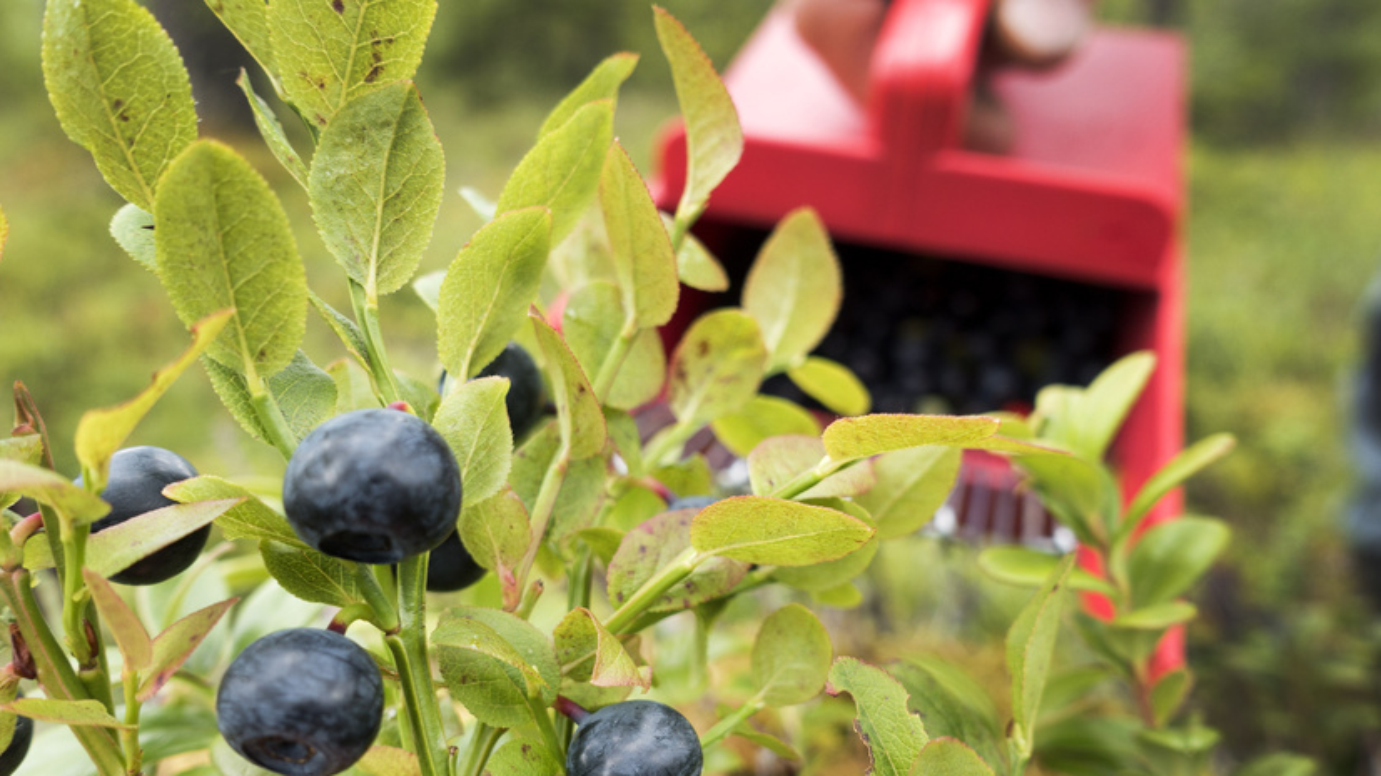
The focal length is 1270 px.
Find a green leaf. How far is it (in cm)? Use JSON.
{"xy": [231, 257], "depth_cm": 6.1}
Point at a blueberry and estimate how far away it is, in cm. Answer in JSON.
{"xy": [373, 488], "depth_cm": 5.7}
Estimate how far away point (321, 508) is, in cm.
5.8
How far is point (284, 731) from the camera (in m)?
0.060
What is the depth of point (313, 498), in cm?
5.8
